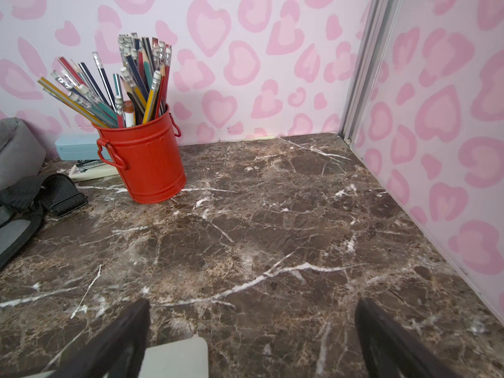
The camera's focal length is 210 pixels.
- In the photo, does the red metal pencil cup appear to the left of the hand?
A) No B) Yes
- B
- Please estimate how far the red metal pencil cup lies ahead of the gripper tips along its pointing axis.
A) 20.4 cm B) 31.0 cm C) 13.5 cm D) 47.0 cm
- A
